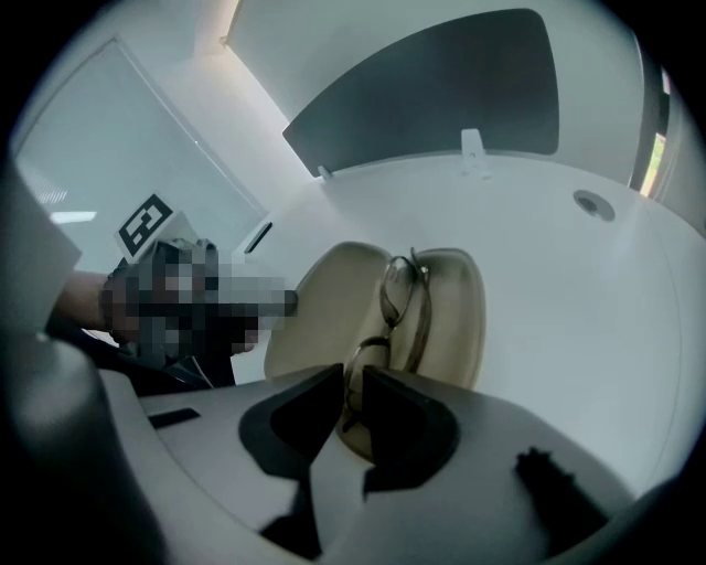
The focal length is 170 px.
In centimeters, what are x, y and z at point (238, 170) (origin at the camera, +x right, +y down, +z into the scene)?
(-58.8, -57.2, 65.6)

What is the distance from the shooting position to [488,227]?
158 mm

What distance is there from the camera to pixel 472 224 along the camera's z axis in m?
0.171

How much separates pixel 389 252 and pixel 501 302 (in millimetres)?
140

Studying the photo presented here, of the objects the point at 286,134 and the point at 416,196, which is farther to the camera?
the point at 286,134

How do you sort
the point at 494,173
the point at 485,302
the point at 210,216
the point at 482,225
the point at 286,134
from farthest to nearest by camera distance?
1. the point at 210,216
2. the point at 286,134
3. the point at 494,173
4. the point at 482,225
5. the point at 485,302

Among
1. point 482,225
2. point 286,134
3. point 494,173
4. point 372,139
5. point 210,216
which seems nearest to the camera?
point 482,225

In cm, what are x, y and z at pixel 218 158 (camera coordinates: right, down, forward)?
(-66.7, -61.3, 57.1)

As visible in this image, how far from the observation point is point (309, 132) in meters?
0.439

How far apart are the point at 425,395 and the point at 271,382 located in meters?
0.072

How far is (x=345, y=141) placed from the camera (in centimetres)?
40.5

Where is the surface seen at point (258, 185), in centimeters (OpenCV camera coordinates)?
(-50.9, -51.6, 74.7)

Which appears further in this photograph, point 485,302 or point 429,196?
point 429,196

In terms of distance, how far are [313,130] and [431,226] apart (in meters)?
0.528

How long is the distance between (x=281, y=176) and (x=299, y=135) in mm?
380

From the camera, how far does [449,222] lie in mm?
191

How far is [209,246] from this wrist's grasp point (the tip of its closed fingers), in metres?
0.185

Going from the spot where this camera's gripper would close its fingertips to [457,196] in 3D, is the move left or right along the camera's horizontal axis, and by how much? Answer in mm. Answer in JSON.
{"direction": "right", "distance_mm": 160}

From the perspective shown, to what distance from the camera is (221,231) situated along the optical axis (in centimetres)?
73.9

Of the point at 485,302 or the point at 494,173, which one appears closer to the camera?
the point at 485,302

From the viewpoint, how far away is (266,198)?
2.626 ft

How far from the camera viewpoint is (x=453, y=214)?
19.3cm

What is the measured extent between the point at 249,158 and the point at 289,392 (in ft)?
3.413

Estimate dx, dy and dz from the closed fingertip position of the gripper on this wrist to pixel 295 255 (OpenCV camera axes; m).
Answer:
(-0.121, -0.111, 0.241)

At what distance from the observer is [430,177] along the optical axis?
0.872ft

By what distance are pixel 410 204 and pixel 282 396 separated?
0.936 ft
